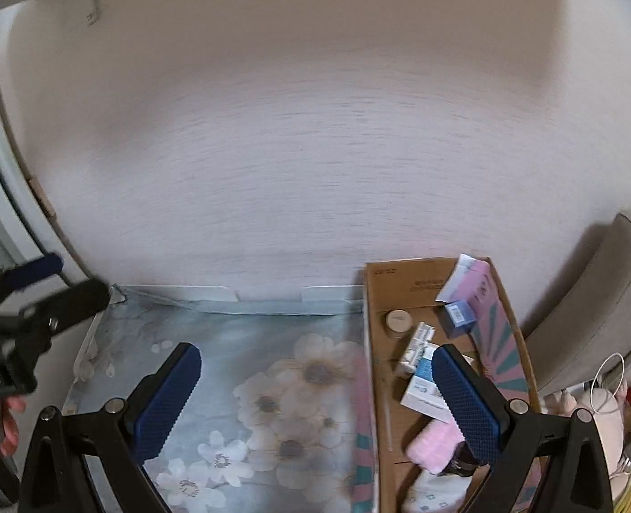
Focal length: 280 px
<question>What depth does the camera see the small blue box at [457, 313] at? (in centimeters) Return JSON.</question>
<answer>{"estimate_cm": 33.4}</answer>
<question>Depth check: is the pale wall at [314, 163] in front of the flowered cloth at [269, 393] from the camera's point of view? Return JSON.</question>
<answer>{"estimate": true}</answer>
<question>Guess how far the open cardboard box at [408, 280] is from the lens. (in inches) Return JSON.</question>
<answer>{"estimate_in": 13.1}</answer>
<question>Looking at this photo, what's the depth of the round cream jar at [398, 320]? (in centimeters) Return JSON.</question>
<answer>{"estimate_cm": 35.4}</answer>
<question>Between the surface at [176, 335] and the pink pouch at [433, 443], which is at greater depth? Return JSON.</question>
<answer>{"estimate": "surface at [176, 335]"}</answer>
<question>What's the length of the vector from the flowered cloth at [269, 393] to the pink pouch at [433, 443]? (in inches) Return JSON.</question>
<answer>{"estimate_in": 8.5}</answer>
